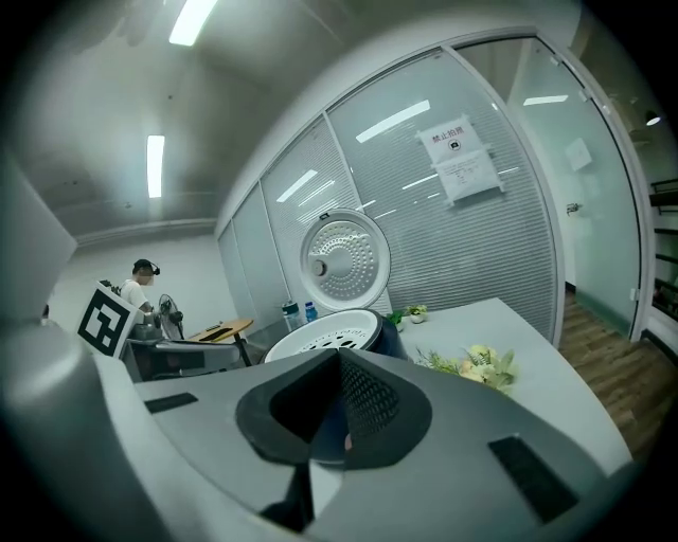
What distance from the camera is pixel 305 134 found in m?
1.205

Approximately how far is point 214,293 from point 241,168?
243.9 centimetres

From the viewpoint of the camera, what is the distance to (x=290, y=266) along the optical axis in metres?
1.634

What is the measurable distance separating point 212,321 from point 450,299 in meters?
3.774

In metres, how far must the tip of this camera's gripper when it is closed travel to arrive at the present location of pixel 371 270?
0.288

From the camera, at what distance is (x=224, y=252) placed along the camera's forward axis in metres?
2.836

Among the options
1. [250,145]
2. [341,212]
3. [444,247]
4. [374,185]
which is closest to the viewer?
[341,212]

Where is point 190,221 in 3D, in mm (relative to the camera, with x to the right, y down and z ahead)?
(-2918, -967, 2451)

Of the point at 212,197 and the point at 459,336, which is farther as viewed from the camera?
the point at 212,197

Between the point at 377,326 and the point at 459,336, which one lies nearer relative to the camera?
the point at 377,326

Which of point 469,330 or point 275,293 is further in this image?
point 275,293

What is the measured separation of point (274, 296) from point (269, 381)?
6.697 feet

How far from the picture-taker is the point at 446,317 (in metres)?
0.584

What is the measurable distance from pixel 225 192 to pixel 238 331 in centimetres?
237.8

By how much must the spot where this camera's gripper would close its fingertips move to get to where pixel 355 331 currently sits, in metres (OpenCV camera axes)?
(0.049, 0.084, 0.233)

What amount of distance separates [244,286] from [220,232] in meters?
1.287

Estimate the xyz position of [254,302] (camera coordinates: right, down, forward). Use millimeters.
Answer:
(-1294, 510, 2348)

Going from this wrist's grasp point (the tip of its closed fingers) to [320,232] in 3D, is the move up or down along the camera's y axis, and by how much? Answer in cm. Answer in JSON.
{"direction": "up", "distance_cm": 15.8}

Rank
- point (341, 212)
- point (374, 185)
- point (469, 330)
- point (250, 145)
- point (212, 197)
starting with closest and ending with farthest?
point (341, 212) < point (469, 330) < point (374, 185) < point (250, 145) < point (212, 197)

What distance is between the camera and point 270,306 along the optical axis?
6.769ft

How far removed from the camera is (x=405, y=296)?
1018mm

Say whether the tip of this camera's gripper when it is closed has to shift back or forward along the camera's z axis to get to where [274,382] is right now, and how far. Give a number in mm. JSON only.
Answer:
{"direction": "back", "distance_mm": 42}

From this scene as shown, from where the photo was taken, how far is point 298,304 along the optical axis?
169.4 cm

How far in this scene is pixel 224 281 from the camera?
2.980m

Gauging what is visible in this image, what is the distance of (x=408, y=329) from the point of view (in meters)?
0.613

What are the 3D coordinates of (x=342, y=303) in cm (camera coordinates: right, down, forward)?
(1.7, 8.9, 42.1)

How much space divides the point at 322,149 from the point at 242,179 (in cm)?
151.4
